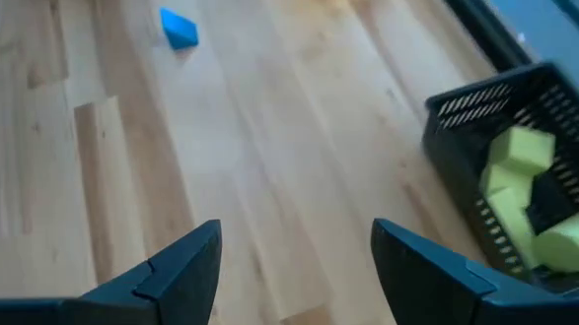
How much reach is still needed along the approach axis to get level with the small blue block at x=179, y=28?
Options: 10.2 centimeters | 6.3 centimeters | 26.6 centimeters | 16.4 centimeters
26.6 centimeters

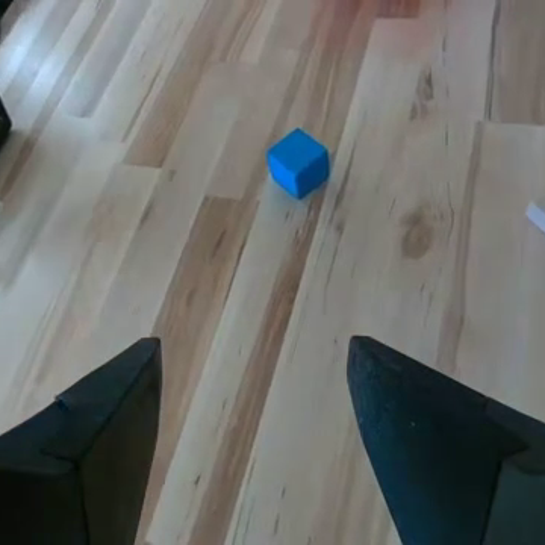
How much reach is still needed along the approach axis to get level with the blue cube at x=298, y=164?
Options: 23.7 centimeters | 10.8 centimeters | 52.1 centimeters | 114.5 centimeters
23.7 centimeters

